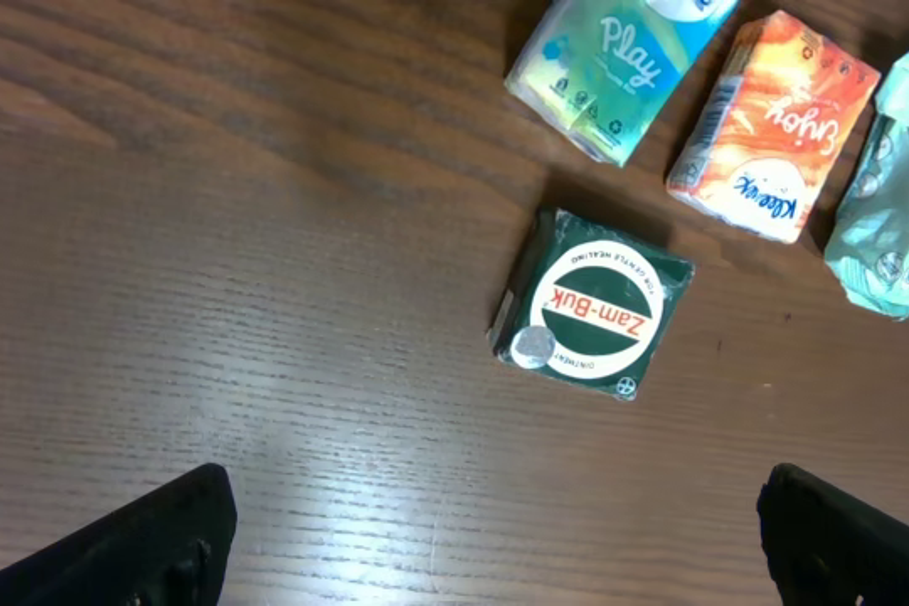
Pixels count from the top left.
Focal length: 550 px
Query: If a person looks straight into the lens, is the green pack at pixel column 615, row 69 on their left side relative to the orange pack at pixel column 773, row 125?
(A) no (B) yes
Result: (A)
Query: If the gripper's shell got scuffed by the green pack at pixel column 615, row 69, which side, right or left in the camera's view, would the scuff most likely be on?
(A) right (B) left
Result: (A)
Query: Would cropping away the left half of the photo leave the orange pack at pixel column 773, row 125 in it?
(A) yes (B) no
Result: (A)
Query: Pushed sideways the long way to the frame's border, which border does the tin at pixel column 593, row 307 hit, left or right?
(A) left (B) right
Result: (A)
